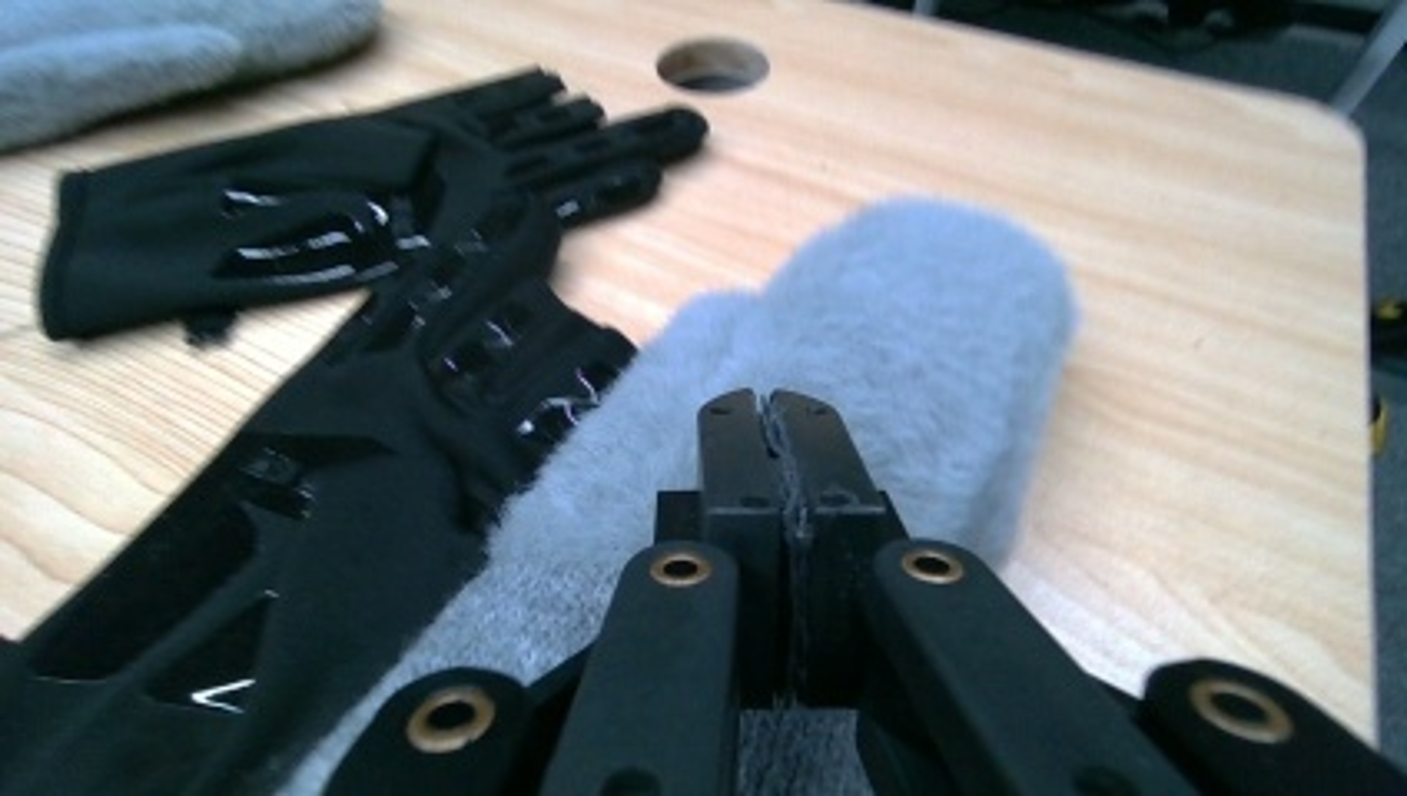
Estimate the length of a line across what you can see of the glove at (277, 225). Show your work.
Physical size ≈ 21.5 cm
Opposite edges: (46, 277), (703, 130)
Size in pixels = sqrt((703 - 46)^2 + (277 - 130)^2) = 673 px
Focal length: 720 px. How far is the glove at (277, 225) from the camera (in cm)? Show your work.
Distance from the camera = focal length * physical size / size in pixels = 720 * 21.5 / 673 = 23.0 cm
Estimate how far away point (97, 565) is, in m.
0.174
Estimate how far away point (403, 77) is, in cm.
31.7
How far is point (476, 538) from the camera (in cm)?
16.2
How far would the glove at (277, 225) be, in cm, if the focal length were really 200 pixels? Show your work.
Distance from the camera = focal length * physical size / size in pixels = 200 * 21.5 / 673 = 6.4 cm
